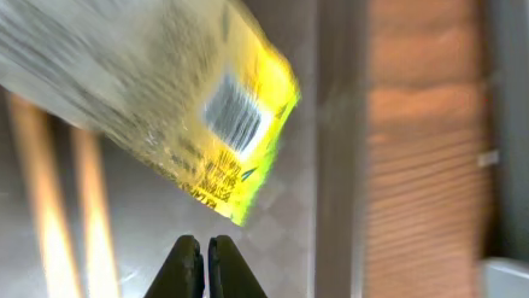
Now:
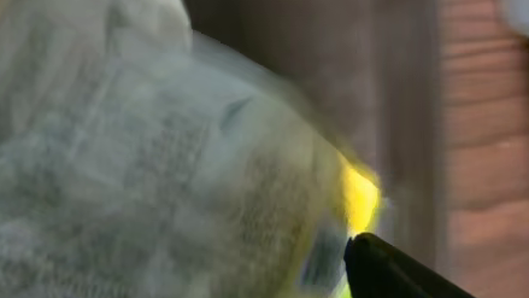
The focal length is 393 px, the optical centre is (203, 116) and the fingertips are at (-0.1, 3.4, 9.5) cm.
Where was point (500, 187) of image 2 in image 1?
[435, 71]
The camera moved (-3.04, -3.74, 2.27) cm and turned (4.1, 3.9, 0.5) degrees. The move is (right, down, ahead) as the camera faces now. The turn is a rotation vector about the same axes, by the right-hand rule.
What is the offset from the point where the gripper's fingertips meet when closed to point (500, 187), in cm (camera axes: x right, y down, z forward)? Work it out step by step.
Same point in image 1: (435, 71)
Lens distortion: small
Corrected for the turn = (435, 71) rotated by (-4.1, -3.9, -0.5) degrees = (399, 99)
Shift in x = 399 - 500 = -101 px
Pixels from centre = 399 - 203 = 196 px
Depth = (focal length · move right - pixels from centre · move ahead) / shift = (393 · (-3.04) - 196 · 2.27) / (-101) = (-1194.72 - 444.92) / (-101) = -1639.64 / (-101) = 16.2 cm
Right of the camera ≈ 12.4 cm
Down from the camera ≈ 3.0 cm
From the fingertips = (right, down, depth) - fingertips = (12.4, 3.0, 16.2) - (-0.1, 3.4, 9.5) = (12.5, -0.4, 6.7) cm
Between the fingers? no
